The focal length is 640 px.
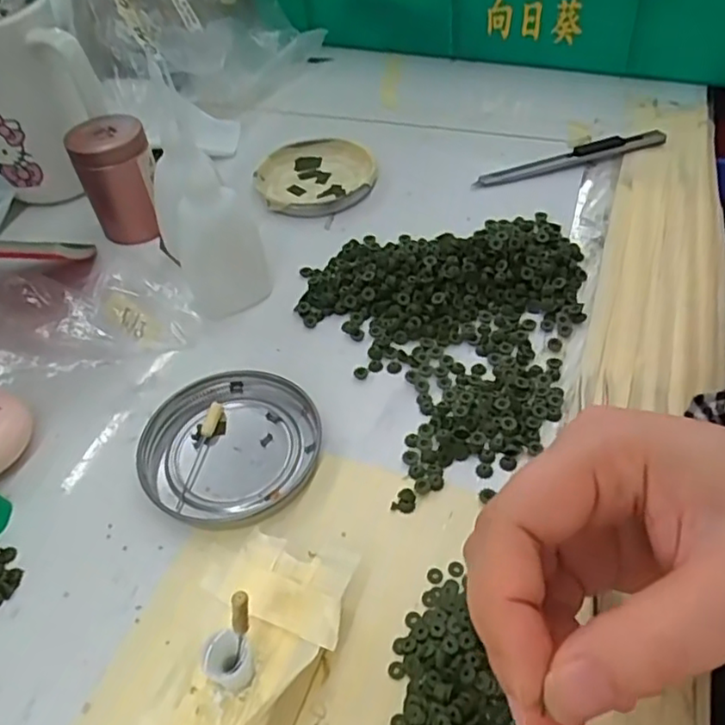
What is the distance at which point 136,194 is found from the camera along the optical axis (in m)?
0.384

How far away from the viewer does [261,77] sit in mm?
522

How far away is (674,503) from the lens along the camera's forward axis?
0.167 m

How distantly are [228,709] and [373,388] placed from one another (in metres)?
0.157

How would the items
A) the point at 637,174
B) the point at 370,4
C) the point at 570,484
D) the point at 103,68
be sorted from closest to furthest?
the point at 570,484 < the point at 637,174 < the point at 103,68 < the point at 370,4

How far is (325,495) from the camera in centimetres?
27.2

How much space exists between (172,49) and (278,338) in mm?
285

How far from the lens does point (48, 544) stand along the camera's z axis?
266 millimetres

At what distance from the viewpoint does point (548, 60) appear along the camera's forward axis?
0.516m

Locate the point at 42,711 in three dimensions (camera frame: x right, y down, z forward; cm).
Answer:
(-11.2, 12.2, 22.3)

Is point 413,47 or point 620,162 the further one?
point 413,47

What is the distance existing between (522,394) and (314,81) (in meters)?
0.361

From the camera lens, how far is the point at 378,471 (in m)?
0.277

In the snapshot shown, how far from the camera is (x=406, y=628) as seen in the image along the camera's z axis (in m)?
0.232

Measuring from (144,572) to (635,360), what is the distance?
9.23 inches

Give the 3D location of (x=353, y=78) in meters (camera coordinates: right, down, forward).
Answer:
(-0.008, -0.236, 0.534)

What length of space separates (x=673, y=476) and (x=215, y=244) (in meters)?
0.240

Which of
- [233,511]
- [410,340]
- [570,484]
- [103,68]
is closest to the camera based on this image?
[570,484]

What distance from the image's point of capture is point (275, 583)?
0.696 feet

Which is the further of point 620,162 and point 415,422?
point 620,162

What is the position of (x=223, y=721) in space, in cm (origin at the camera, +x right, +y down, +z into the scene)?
(-4.1, 10.5, 18.7)

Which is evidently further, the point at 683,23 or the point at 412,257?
the point at 683,23

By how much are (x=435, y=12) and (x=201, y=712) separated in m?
0.513
